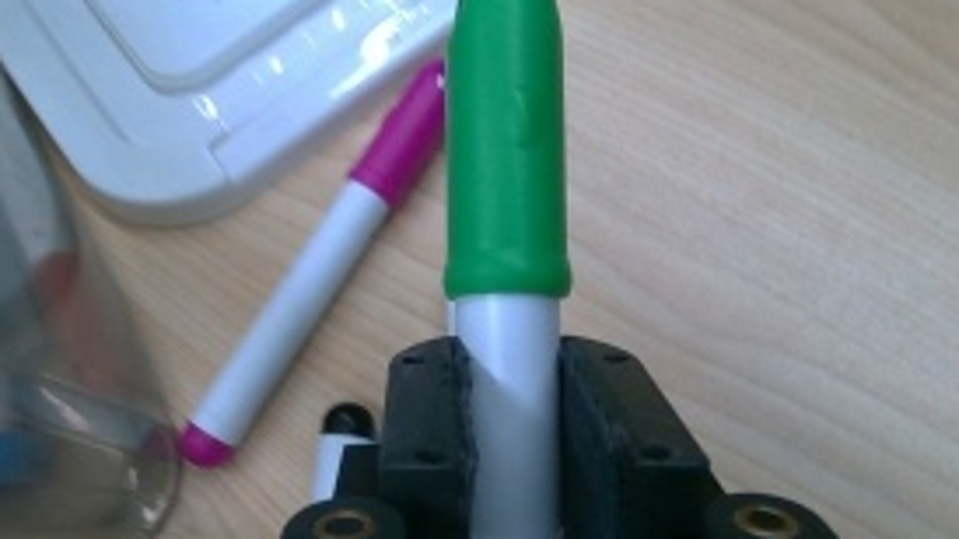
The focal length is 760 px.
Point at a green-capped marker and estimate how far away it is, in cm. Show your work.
Pixel: (509, 155)
Edge pixels: (449, 126), (561, 126)
Size in the image = 561 - 449 = 112 px
True size ≈ 1.5 cm
Depth = focal length * true size / size in the image = 760 * 1.5 / 112 = 10.2 cm
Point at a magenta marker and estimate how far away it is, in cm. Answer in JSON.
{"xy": [316, 278], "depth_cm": 21.3}
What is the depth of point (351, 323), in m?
0.221
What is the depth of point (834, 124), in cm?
21.4
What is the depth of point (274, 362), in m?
0.211
